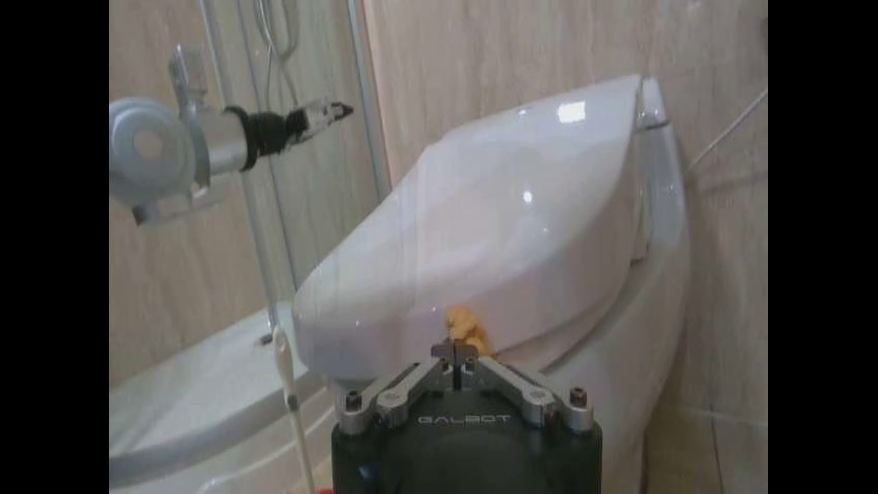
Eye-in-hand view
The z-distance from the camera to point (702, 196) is 68.3 centimetres.
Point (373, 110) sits 109.8 centimetres from the camera.
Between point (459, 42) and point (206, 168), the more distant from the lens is point (459, 42).
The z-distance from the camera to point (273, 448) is 76.2 centimetres.
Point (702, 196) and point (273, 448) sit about 102.2 centimetres from each other.
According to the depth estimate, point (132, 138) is 34.9 centimetres from the camera.
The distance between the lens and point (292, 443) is 77.9 centimetres.
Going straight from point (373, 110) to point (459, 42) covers 33.3 centimetres.
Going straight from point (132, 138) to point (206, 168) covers 7.2 centimetres.
